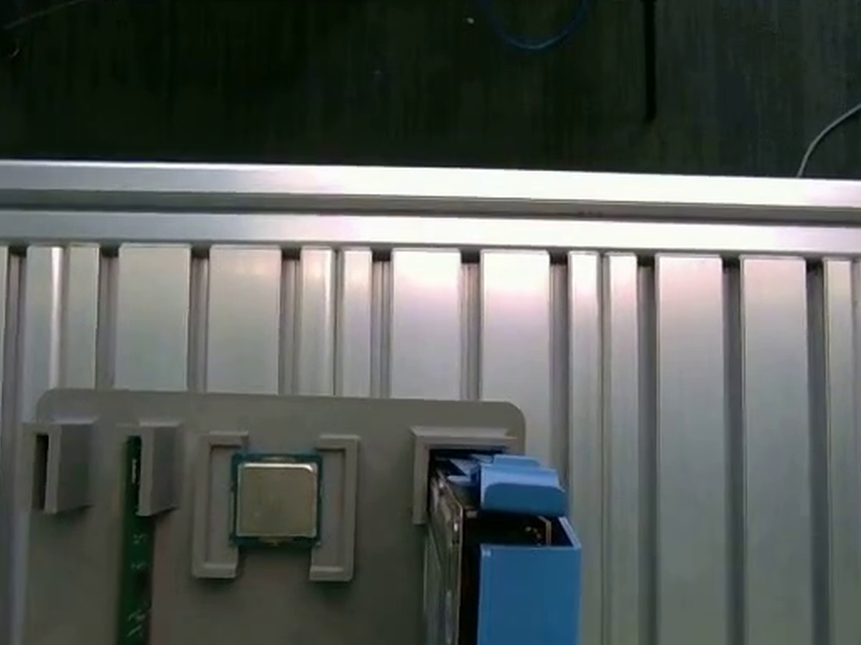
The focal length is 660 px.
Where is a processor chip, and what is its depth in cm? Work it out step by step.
Position in the image: (277, 486)
Edges: (276, 456), (276, 543)
Apparent size = 543 − 456 = 87 px
Physical size ≈ 3.5 cm
Depth = focal length × physical size ÷ apparent size = 660 × 3.5 ÷ 87 = 26.6 cm
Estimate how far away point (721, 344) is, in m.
0.30
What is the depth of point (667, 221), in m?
0.30
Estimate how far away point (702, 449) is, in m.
0.29
